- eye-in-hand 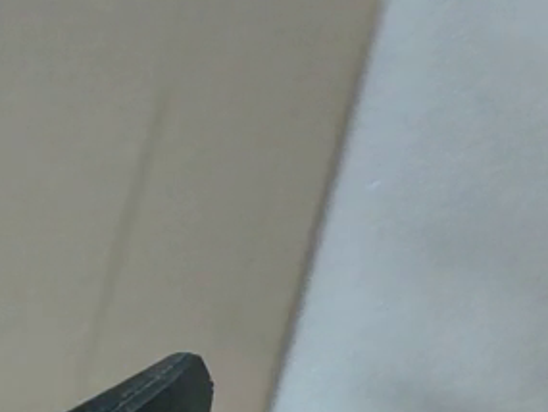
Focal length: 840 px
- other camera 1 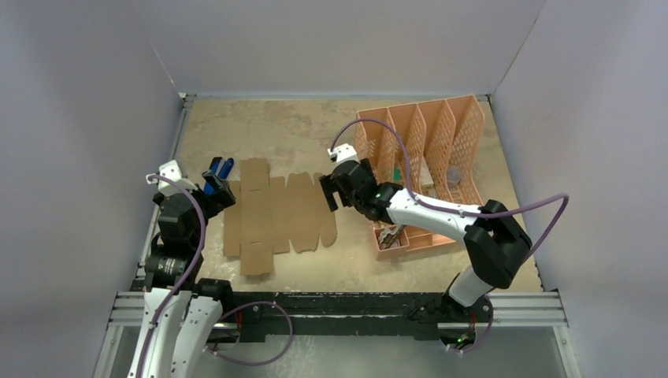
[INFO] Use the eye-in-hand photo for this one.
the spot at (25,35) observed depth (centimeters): 25.6
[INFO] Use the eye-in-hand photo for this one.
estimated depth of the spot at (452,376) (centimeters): 23.3
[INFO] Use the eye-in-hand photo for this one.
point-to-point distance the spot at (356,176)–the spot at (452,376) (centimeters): 6.4
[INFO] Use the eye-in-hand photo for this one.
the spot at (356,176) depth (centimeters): 24.1
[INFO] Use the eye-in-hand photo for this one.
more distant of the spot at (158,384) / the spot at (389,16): spot at (389,16)
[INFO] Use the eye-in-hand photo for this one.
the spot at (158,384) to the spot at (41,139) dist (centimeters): 13.8
